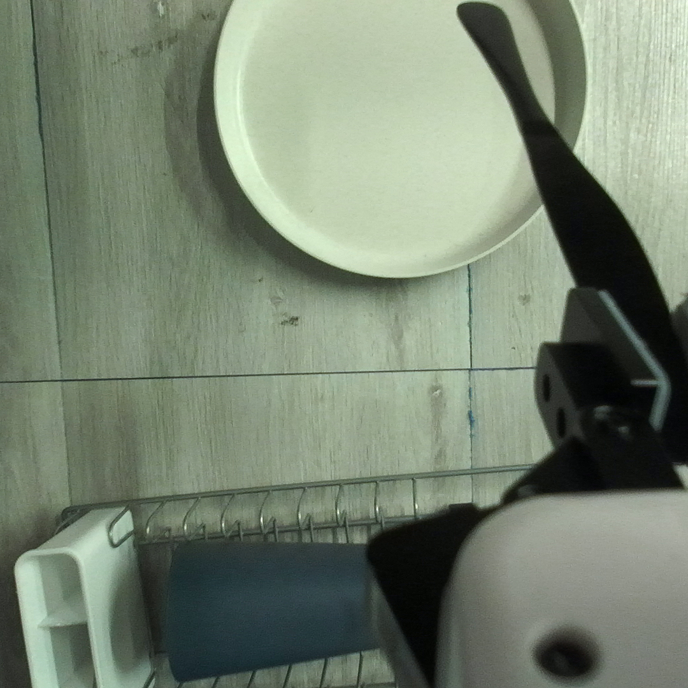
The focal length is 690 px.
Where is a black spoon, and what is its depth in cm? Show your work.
Pixel: (599, 244)
Edges: (558, 240), (618, 209)
Size in the image = sqrt((618 - 558)^2 + (240 - 209)^2) = 68 px
True size ≈ 1.7 cm
Distance from the camera = focal length * true size / size in the image = 690 * 1.7 / 68 = 17.2 cm
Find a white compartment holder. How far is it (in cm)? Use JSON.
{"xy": [90, 583], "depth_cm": 44.1}
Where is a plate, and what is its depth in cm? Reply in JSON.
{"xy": [370, 139], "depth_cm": 48.1}
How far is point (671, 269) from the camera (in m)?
0.484
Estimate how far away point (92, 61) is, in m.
0.489
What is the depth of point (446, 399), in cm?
50.2
